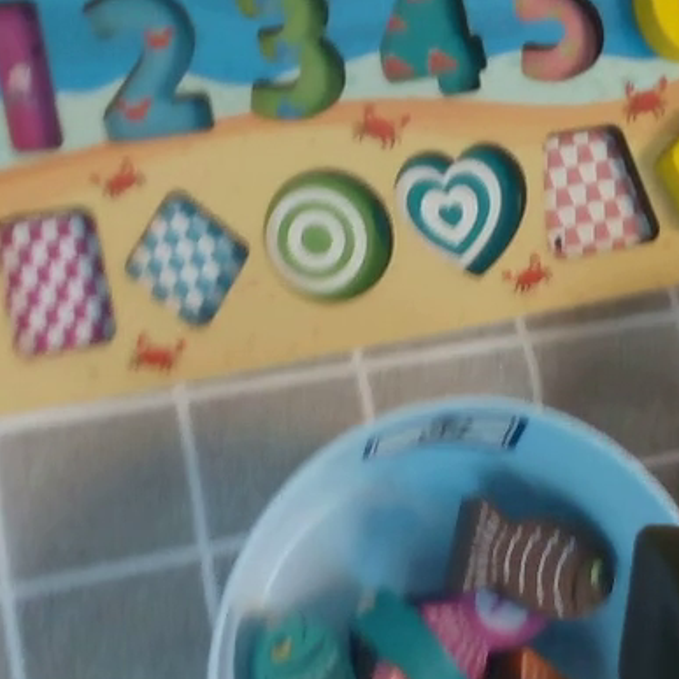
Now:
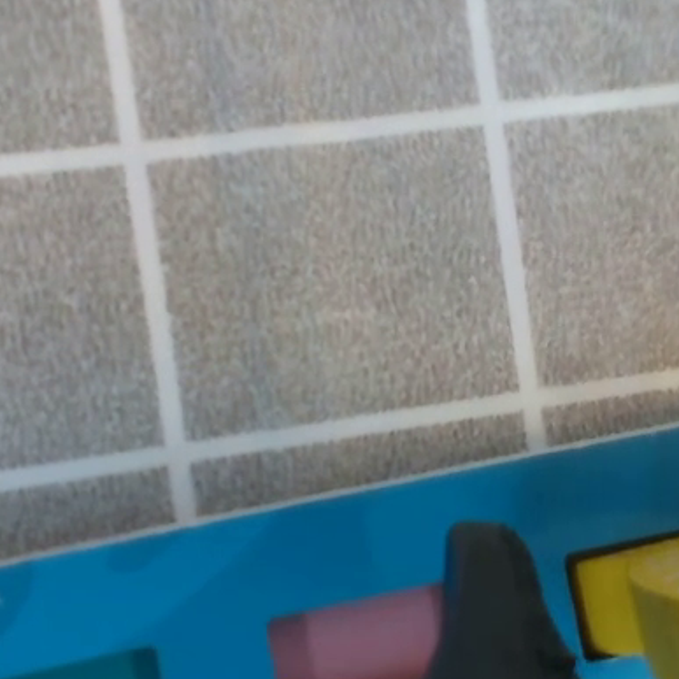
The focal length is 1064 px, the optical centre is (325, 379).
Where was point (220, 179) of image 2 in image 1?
out of view
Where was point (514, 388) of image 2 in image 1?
out of view
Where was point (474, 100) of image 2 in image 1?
out of view
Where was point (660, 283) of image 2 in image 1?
out of view
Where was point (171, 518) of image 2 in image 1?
out of view
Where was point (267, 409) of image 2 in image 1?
out of view
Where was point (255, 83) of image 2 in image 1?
out of view
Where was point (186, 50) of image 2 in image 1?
out of view
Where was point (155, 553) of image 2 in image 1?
out of view
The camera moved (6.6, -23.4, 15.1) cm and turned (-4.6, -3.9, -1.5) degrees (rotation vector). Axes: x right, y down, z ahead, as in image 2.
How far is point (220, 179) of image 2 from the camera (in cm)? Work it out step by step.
In image 1: out of view, so can't triangulate
Depth by eye ≈ 14.2 cm
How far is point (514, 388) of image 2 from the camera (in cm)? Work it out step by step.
In image 1: out of view, so can't triangulate
Depth by eye ≈ 14.6 cm
